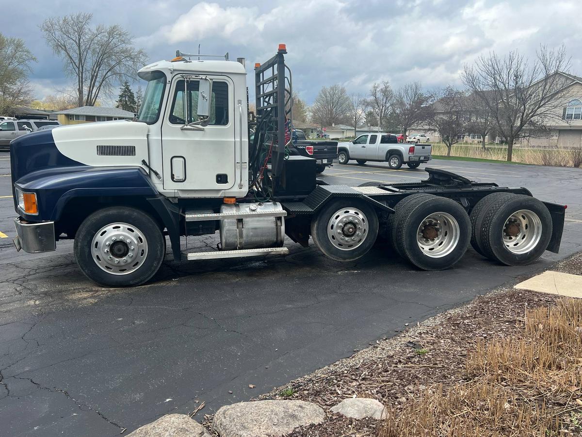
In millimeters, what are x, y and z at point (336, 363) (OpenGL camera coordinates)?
(401, -1270, -4215)

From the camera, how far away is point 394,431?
2.97m

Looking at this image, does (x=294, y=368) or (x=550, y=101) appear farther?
(x=550, y=101)

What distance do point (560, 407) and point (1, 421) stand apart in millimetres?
3901

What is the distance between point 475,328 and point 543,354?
99 centimetres

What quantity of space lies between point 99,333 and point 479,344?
3.64 m

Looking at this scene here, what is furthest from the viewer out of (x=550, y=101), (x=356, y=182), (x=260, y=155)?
(x=550, y=101)

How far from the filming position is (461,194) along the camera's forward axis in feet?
25.3

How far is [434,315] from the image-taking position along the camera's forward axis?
17.8 ft

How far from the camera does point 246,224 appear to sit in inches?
261

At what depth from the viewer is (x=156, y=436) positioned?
9.92 ft

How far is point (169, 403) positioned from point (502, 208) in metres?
5.71

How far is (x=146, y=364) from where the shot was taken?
4.22 meters

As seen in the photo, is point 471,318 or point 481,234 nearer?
point 471,318

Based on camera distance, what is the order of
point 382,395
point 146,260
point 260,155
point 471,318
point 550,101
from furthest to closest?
point 550,101 → point 260,155 → point 146,260 → point 471,318 → point 382,395

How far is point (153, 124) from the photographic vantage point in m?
6.29

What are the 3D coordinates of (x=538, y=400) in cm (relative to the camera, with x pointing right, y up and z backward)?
(177, -130, -345)

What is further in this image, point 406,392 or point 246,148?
point 246,148

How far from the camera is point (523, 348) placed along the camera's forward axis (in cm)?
398

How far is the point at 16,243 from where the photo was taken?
6.07 metres

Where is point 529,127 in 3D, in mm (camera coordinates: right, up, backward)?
(21554, 8223, -43594)

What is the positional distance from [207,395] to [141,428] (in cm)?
68

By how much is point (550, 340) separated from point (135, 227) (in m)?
4.74
